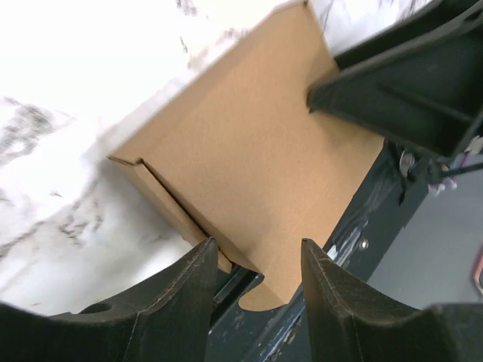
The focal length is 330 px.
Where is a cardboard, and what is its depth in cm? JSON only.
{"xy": [235, 159], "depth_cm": 15.5}
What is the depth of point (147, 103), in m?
0.159
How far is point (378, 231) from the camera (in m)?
0.335
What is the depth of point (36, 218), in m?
0.137
